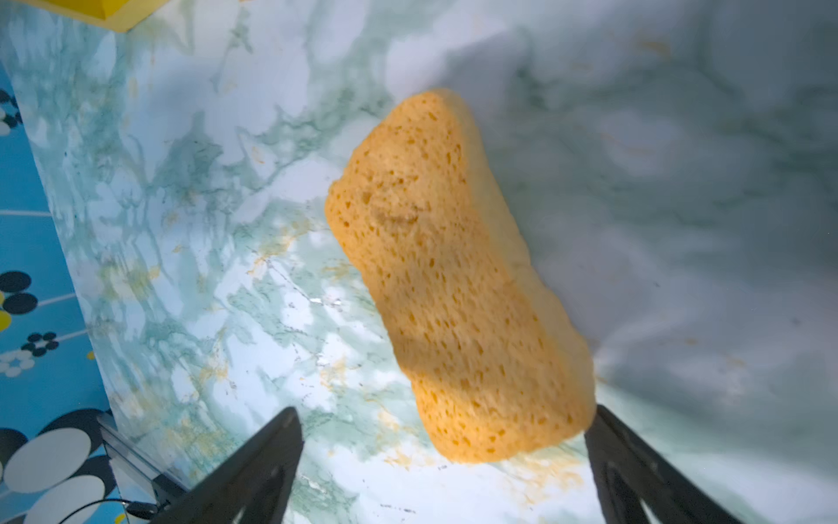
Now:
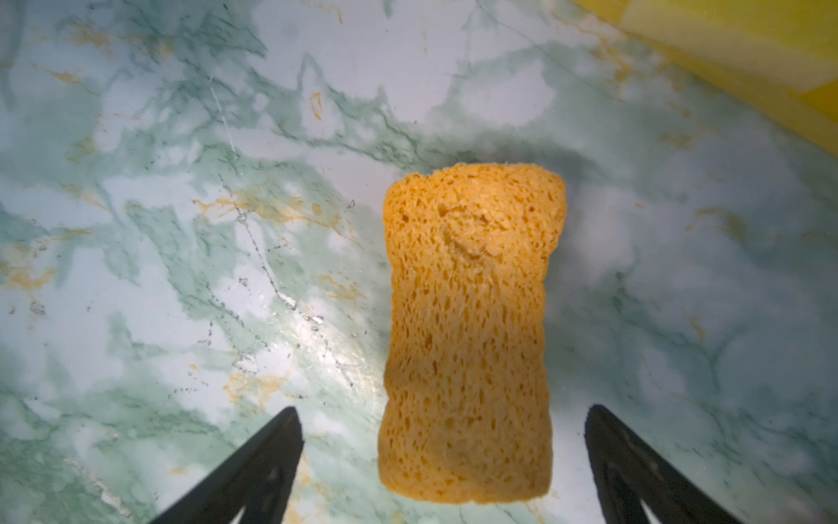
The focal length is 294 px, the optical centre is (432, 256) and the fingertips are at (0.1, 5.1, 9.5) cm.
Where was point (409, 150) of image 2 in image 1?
[313, 132]
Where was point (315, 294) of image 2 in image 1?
[326, 285]
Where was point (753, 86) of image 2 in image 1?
out of view
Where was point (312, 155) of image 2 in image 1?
[273, 190]
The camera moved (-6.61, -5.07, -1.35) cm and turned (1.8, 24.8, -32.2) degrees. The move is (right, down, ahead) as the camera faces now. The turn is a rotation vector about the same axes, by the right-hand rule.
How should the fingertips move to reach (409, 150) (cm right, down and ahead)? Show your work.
In image 1: (313, 132)
Lens distortion: small
Corrected for the turn = (313, 132) rotated by (-1.8, -24.8, 32.2) degrees = (252, 19)
Shift in x = 252 - 409 = -157 px
Pixels from centre = 252 - 432 = -180 px
Depth = (focal length * move right - pixels from centre * move ahead) / shift = (294 * (-6.61) - (-180) * (-1.35)) / (-157) = (-1943.34 - 243) / (-157) = -2186.34 / (-157) = 13.9 cm
Right of the camera ≈ -1.1 cm
Down from the camera ≈ -4.7 cm
Offset = (right, down, depth) - fingertips = (-1.1, -4.7, 13.9) - (0.1, 5.1, 9.5) = (-1.2, -9.8, 4.4) cm
Would the fingertips close on that exact spot? no
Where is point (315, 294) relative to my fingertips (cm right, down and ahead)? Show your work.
In image 1: (326, 285)
Lens distortion: small
Corrected for the turn = (326, 285) rotated by (-1.8, -24.8, 32.2) degrees = (148, 181)
Shift in x = 148 - 315 = -167 px
Pixels from centre = 148 - 432 = -284 px
Depth = (focal length * move right - pixels from centre * move ahead) / shift = (294 * (-6.61) - (-284) * (-1.35)) / (-167) = (-1943.34 - 383.4) / (-167) = -2326.74 / (-167) = 13.9 cm
Right of the camera = (x - centre x) * depth / focal length = (315 - 432) * 13.9 / 294 = -5.5 cm
Down from the camera = (y - centre y) * depth / focal length = (294 - 256) * 13.9 / 294 = 1.8 cm
Offset = (right, down, depth) - fingertips = (-5.5, 1.8, 13.9) - (0.1, 5.1, 9.5) = (-5.6, -3.3, 4.4) cm
Would the fingertips close on that exact spot? no
